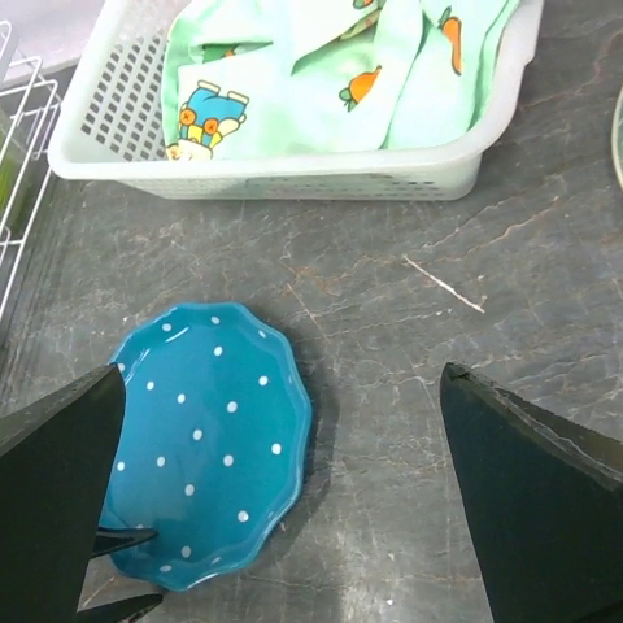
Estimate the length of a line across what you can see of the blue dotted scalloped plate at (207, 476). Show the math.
Physical span ≈ 18.8 cm
Edges: (196, 582), (219, 304)
Span in the image = √((219 − 196)² + (582 − 304)²) = 279 px
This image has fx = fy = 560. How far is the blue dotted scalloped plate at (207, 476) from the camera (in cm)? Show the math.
Depth = focal length × physical span / span in the image = 560 × 18.8 / 279 = 37.7 cm
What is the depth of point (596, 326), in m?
0.319
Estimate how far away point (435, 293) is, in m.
0.369
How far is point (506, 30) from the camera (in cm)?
29.2
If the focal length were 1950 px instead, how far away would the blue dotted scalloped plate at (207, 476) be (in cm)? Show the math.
Depth = focal length × physical span / span in the image = 1950 × 18.8 / 279 = 131.4 cm
